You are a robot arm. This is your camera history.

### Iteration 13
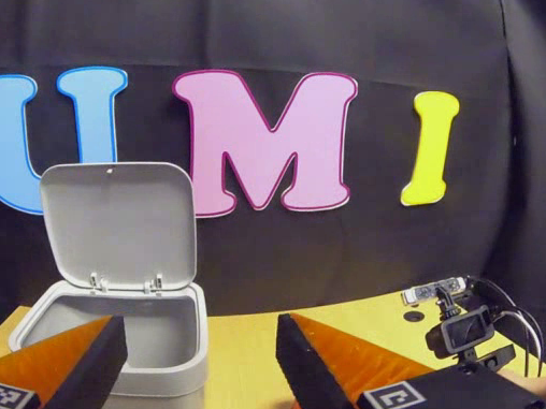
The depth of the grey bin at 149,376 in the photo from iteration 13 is 26.3 centimeters.
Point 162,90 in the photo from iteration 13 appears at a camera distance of 55.3 centimeters.

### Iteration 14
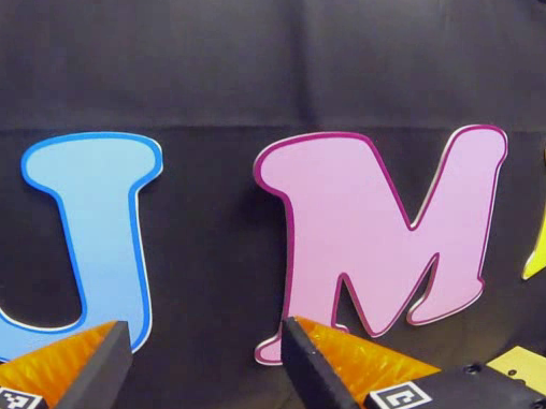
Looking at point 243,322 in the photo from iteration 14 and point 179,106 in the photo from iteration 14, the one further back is point 243,322 in the photo from iteration 14.
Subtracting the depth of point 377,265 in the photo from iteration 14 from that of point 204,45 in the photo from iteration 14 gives -9.9 centimeters.

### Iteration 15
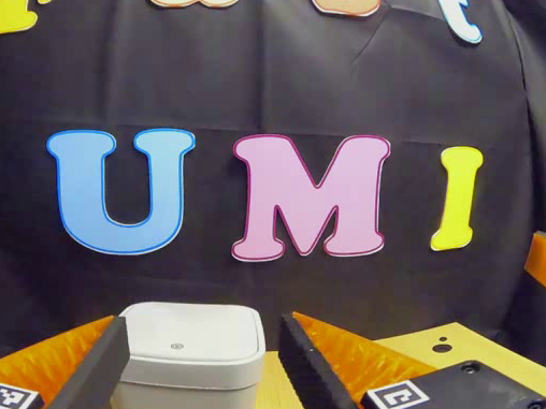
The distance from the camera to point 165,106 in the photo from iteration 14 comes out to 28.0 centimeters.
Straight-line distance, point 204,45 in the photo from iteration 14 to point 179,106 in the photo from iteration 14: 7.1 centimeters.
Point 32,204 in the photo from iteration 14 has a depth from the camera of 25.7 centimeters.
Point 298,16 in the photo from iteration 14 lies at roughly 29.7 centimeters from the camera.
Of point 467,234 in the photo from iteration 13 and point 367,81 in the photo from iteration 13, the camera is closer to point 367,81 in the photo from iteration 13.
